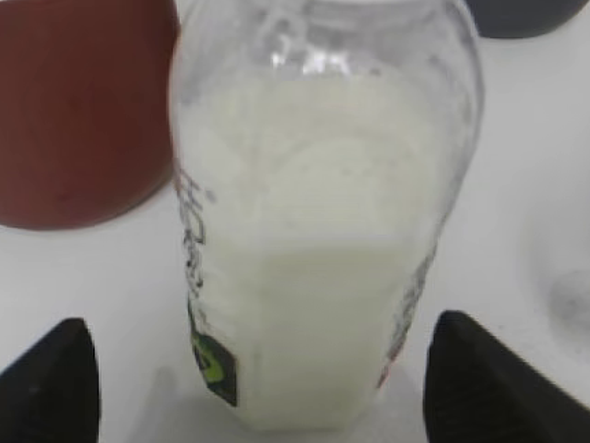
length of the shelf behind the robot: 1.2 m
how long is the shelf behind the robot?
1.2 m
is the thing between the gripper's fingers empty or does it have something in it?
it has something in it
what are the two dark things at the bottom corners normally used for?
they look like gripper fingers, which are used for grabbing and holding objects.
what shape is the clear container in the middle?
it's roughly cylindrical, with rounded shoulders and a body that narrows towards the bottom of the photo.
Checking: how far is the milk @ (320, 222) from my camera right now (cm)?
approx. 10.8 centimetres
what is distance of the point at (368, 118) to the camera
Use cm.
approx. 9.9 centimetres
